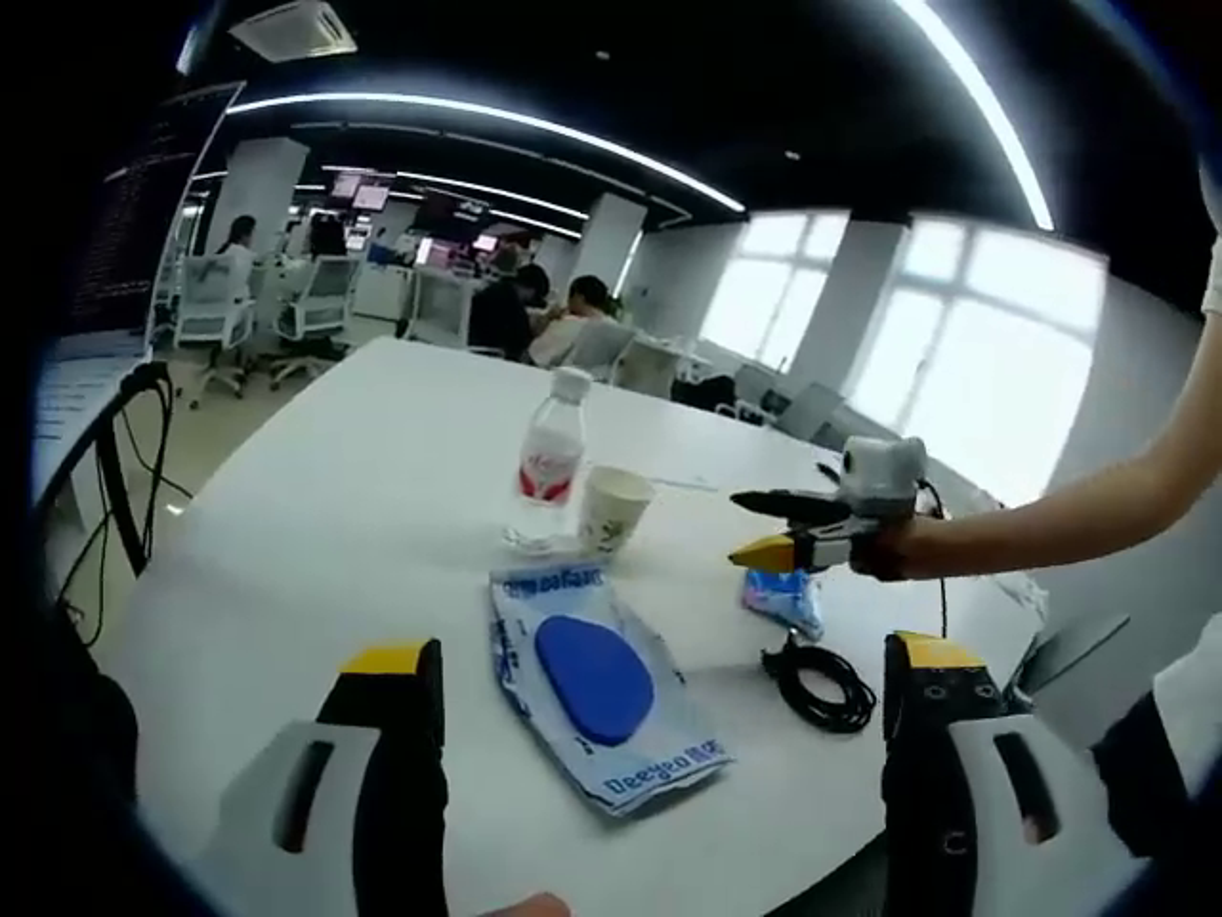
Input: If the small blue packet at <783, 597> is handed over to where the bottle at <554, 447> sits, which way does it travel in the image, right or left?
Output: Left.
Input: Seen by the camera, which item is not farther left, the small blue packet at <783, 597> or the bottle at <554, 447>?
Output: The small blue packet.
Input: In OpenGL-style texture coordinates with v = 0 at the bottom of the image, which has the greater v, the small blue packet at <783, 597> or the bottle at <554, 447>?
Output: The bottle.
